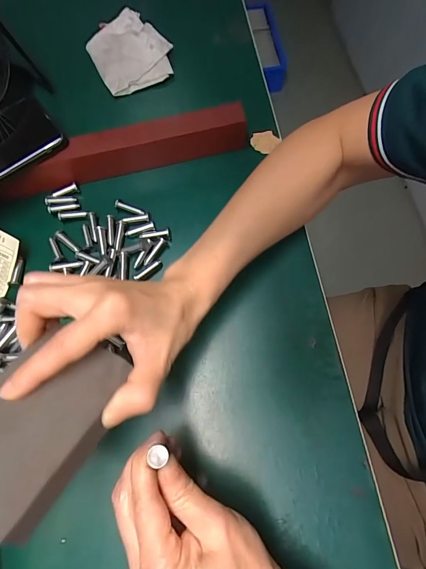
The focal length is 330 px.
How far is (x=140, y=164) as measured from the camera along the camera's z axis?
344 millimetres

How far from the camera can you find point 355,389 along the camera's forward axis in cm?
46.4

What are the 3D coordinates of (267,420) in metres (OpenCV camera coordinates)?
(0.044, 0.108, 0.265)

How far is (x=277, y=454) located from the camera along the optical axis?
0.257m

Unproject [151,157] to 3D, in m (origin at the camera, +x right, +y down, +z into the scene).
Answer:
(-0.062, -0.128, 0.336)

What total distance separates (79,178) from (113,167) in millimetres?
40

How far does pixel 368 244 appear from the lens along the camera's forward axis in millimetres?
602

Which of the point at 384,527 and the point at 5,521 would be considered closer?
the point at 5,521

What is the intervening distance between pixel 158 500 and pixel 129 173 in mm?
296

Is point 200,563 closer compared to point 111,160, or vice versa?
point 200,563

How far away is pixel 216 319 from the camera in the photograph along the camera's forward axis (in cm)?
29.7

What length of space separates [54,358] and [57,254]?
6.43 inches

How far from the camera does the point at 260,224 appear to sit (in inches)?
10.43

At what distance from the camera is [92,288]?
20.9 centimetres

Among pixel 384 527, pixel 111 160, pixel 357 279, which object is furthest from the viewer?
pixel 357 279

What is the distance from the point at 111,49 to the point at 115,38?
0.019 meters

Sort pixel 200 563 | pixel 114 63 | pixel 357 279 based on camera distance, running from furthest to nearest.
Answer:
pixel 357 279 > pixel 114 63 > pixel 200 563

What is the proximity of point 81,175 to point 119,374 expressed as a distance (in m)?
0.236

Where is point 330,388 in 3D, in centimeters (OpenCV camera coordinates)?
(9.5, 8.4, 26.9)

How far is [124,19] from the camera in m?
0.409

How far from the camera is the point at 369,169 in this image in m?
0.286

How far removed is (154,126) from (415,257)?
20.51 inches

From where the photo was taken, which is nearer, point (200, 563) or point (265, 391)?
point (200, 563)
